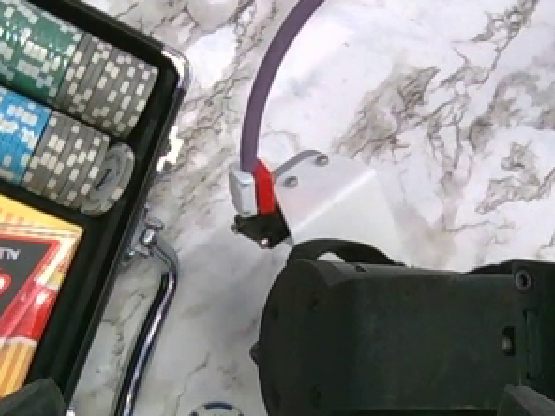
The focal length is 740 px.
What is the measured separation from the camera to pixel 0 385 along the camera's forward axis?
32.8 cm

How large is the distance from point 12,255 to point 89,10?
0.128 metres

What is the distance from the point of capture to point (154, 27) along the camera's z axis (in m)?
0.432

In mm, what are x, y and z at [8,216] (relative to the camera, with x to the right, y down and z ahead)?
(-124, 5, 346)

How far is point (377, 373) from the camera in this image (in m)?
0.186

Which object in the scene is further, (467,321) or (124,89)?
(124,89)

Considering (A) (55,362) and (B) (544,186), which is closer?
(A) (55,362)

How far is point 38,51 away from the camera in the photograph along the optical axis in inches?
13.93

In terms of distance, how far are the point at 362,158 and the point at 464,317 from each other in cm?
27.7

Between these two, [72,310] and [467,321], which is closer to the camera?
[467,321]

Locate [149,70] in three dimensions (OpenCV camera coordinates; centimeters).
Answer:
(-6.2, -6.6, 37.4)

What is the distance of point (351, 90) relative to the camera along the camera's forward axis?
1.566 feet

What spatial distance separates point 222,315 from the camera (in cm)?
40.8

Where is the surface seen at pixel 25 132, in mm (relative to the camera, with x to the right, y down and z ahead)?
(-113, -33, 342)

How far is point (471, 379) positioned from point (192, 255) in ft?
0.778

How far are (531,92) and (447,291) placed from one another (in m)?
0.384

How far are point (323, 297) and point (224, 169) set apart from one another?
23.2 centimetres

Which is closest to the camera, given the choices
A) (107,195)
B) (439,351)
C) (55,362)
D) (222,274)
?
(439,351)

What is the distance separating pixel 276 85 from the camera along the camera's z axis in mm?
456

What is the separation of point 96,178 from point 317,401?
0.621 ft

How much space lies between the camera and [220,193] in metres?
0.425

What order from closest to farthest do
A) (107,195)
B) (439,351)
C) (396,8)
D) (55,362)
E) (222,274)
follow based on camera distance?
1. (439,351)
2. (55,362)
3. (107,195)
4. (222,274)
5. (396,8)

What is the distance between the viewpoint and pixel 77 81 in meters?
0.360
